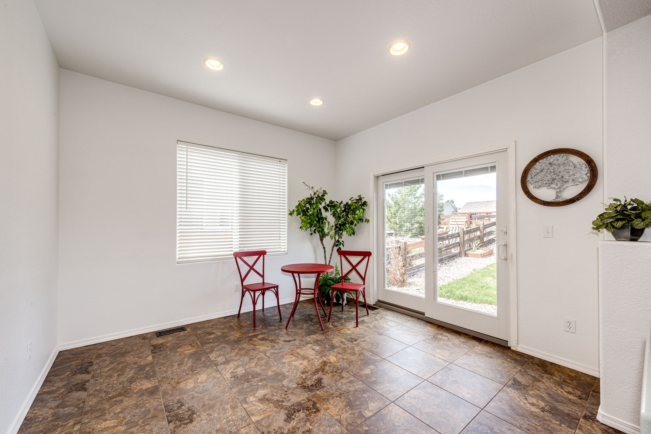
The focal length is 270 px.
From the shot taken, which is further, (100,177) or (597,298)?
(100,177)

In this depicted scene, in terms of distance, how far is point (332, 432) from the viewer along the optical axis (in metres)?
1.60

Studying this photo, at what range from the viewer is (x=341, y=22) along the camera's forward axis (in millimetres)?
2066

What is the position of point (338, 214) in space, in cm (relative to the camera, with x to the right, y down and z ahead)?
(21, -4, 425)

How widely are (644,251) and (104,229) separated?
438 cm

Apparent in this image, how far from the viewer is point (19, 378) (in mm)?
1703

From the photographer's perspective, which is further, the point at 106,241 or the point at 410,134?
the point at 410,134

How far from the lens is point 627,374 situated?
1616mm

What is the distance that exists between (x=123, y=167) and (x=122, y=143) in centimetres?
27

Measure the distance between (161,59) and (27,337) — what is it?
96.1 inches

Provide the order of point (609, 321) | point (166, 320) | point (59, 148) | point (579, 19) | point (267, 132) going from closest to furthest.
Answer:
point (609, 321) < point (579, 19) < point (59, 148) < point (166, 320) < point (267, 132)

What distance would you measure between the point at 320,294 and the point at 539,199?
2.92 m

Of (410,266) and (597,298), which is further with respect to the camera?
(410,266)

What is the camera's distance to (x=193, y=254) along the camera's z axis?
11.3ft

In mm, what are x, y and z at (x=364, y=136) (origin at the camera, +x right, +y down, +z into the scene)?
(634, -1294, 4367)

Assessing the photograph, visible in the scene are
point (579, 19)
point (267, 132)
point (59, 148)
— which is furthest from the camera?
point (267, 132)

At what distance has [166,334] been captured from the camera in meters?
3.02

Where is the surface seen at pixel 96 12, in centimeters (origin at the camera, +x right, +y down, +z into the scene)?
(-170, -151, 201)

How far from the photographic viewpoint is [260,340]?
2883mm

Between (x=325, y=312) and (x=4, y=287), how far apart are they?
2.99 m

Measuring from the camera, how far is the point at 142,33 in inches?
86.4

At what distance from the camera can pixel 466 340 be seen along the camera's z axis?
9.31 ft

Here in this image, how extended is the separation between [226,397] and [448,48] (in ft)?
10.9
